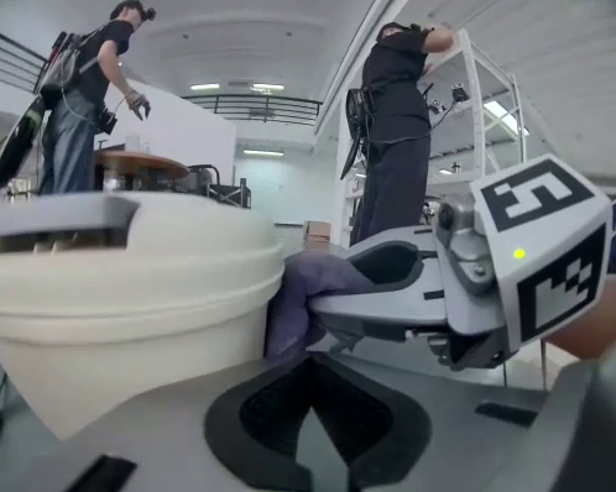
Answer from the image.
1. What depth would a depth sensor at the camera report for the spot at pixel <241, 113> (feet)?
14.2
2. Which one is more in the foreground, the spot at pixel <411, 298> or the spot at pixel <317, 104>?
spot at pixel <411, 298>
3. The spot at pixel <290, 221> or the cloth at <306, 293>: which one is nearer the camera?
cloth at <306, 293>
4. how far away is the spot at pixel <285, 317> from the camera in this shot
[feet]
0.4
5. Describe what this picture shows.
A wide-angle view of a bright indoor workspace shows a gripper with black-and-white markers holding a purplish cloth by a cream-coloured container, with two people in dark shirts standing behind.
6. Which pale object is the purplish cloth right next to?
The cream-coloured container
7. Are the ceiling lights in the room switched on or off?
The ceiling lights are switched on.
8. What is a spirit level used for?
A spirit level is used to check whether a surface is perfectly horizontal or vertical.
